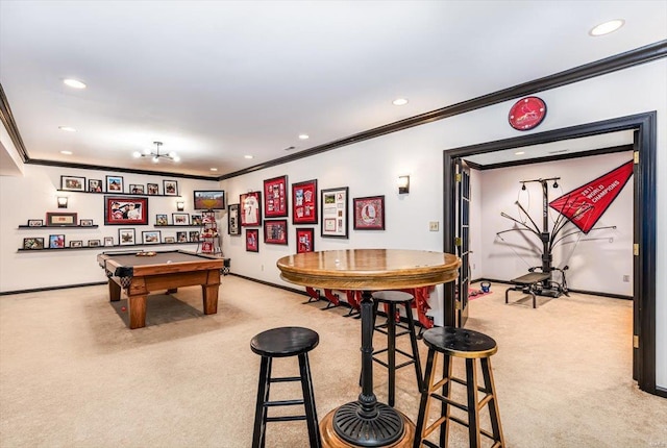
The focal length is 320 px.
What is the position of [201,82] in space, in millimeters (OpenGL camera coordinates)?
(-1172, 1255, -2857)

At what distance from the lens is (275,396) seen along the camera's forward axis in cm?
232

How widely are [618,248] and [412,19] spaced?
5.52 meters

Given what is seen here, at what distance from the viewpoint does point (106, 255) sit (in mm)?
5227

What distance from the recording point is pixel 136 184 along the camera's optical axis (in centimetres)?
704

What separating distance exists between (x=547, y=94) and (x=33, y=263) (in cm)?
827

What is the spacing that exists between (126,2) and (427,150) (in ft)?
9.80

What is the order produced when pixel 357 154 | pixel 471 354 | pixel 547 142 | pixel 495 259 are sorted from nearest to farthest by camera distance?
pixel 471 354
pixel 547 142
pixel 357 154
pixel 495 259

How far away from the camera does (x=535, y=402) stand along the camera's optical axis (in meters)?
2.20

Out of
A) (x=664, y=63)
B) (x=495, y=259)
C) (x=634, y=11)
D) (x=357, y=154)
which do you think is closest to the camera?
(x=634, y=11)

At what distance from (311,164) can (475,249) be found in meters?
3.99

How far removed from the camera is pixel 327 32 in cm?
213

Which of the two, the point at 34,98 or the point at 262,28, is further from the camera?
the point at 34,98

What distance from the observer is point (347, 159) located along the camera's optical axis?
4.72 metres

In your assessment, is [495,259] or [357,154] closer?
[357,154]

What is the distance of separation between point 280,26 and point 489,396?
95.9 inches

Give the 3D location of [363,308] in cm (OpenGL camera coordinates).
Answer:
(16, -47, -177)

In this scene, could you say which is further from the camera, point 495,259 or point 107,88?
point 495,259

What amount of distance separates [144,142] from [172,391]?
3.80 meters

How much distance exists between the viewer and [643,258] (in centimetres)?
234

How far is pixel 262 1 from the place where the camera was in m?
1.83

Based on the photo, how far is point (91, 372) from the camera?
2.73 m

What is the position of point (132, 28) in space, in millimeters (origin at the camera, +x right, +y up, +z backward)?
(-1281, 1248, -2053)
